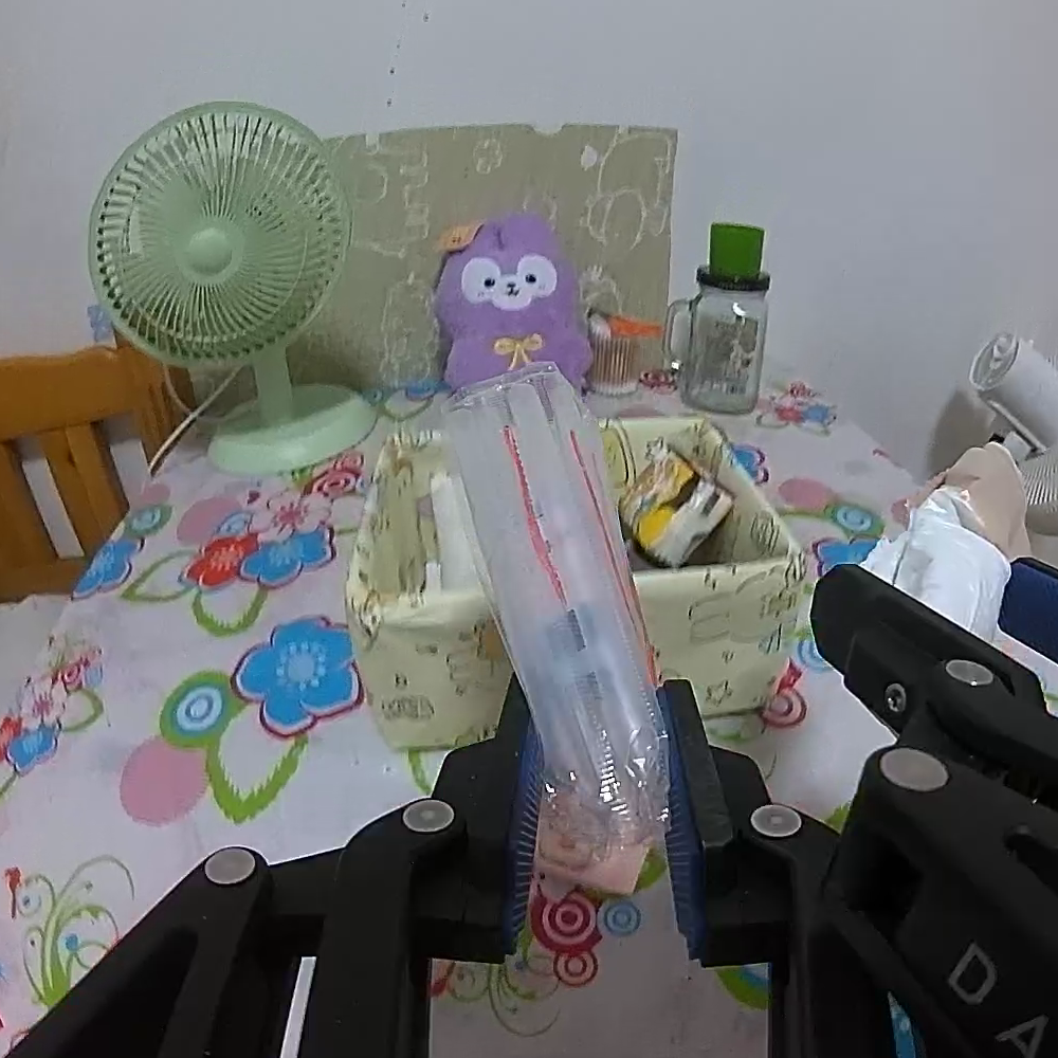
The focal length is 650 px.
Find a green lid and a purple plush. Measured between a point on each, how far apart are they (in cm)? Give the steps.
Green lid: at (736, 247), depth ≈ 56.4 cm
Purple plush: at (508, 299), depth ≈ 58.2 cm
Gap across the image ≈ 22.0 cm
Depth gap = 58.2 - 56.4 = 1.8 cm
Straight-line distance = √(gap across the image² + depth gap²) = √(22.0² + 1.8²) = 22.1 cm
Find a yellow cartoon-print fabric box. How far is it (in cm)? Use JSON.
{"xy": [725, 615], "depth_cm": 27.9}
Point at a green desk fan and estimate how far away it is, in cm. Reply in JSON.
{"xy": [219, 227], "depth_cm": 37.8}
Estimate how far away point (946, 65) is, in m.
0.591
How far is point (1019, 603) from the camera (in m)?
0.128
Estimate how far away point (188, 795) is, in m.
0.263
